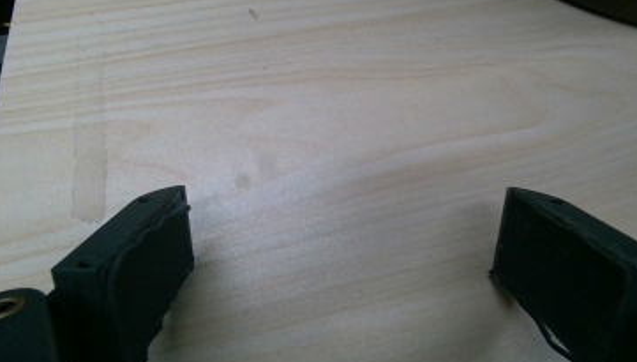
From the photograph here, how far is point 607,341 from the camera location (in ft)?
0.207

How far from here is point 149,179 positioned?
11.6 cm

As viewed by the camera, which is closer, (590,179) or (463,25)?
(590,179)

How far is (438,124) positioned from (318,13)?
2.66 inches

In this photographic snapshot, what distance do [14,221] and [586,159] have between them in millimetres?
175

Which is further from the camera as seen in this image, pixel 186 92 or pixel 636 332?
pixel 186 92

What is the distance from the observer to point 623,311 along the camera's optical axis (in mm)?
61

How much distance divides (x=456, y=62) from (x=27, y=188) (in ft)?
0.487

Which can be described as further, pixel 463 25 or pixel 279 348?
pixel 463 25

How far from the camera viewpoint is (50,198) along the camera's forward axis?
0.369 feet

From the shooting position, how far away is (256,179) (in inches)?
4.59

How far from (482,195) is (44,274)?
0.413ft

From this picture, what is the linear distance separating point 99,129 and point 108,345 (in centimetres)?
8.6

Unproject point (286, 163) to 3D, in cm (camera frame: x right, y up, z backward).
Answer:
(-1.0, 0.5, -11.9)

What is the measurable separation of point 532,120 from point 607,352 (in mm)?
85

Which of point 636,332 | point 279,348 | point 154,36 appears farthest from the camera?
point 154,36

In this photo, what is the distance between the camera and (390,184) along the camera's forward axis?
4.58 inches

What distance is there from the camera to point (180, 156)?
12.0 cm

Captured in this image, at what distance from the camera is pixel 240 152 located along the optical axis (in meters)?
0.121

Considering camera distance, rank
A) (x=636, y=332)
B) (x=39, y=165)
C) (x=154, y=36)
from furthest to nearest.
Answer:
(x=154, y=36), (x=39, y=165), (x=636, y=332)

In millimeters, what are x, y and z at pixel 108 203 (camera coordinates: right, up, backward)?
(-62, -7, -112)

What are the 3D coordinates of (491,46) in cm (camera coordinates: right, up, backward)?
(6.5, 5.0, -14.6)

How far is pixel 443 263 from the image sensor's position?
105 mm
